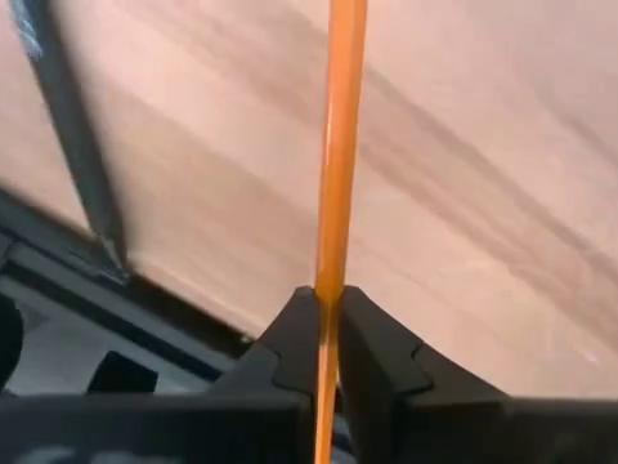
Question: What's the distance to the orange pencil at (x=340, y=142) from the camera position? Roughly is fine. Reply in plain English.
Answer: The distance from the camera to the orange pencil at (x=340, y=142) is 3 inches.

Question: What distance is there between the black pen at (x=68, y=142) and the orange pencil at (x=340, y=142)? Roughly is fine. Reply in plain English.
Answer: The distance separating the black pen at (x=68, y=142) and the orange pencil at (x=340, y=142) is roughly 3 inches.

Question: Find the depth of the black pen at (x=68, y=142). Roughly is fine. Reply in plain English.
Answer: The depth of the black pen at (x=68, y=142) is 4 inches.

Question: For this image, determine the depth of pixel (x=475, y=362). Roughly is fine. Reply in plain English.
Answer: Pixel (x=475, y=362) lies at roughly 6 inches from the camera.

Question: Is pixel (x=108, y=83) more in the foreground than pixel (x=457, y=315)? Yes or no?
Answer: yes

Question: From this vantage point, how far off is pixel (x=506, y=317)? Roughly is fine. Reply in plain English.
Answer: The camera sees pixel (x=506, y=317) at a depth of 6 inches.

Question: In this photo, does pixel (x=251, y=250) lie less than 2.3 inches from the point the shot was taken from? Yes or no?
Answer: no

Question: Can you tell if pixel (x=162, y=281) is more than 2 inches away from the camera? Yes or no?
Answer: yes

